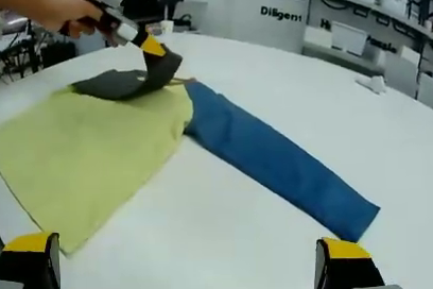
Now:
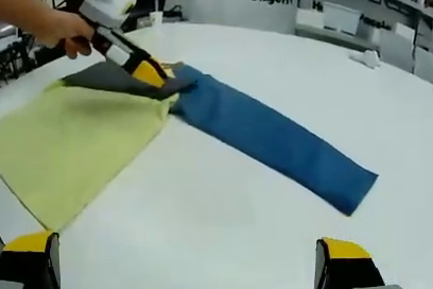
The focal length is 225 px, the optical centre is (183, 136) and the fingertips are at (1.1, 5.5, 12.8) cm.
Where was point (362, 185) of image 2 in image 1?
[365, 218]
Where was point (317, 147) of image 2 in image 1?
[324, 176]
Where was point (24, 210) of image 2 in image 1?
[32, 223]
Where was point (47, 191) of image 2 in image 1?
[56, 208]
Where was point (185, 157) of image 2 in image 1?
[198, 182]
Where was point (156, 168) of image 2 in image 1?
[170, 192]
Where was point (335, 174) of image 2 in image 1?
[341, 206]
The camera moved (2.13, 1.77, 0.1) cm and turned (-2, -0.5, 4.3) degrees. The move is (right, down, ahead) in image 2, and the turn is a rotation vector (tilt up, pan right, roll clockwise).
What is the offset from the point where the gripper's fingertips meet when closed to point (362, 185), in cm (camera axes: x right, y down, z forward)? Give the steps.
Same point in image 1: (365, 218)
Lens distortion: too large to triangulate
Estimated depth ≈ 19.5 cm
Right of the camera ≈ 20.7 cm
Down from the camera ≈ 5.7 cm
From the fingertips = (right, down, depth) − fingertips = (20.7, 5.7, 19.5) − (1.1, 5.5, 12.8) = (19.6, 0.2, 6.7) cm
Between the fingers? no
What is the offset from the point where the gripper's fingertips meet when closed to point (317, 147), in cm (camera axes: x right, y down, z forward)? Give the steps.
Same point in image 1: (324, 176)
Lens distortion: too large to triangulate
Estimated depth ≈ 25.9 cm
Right of the camera ≈ 17.7 cm
Down from the camera ≈ 1.5 cm
From the fingertips = (right, down, depth) − fingertips = (17.7, 1.5, 25.9) − (1.1, 5.5, 12.8) = (16.6, -4.0, 13.1) cm
Between the fingers? no
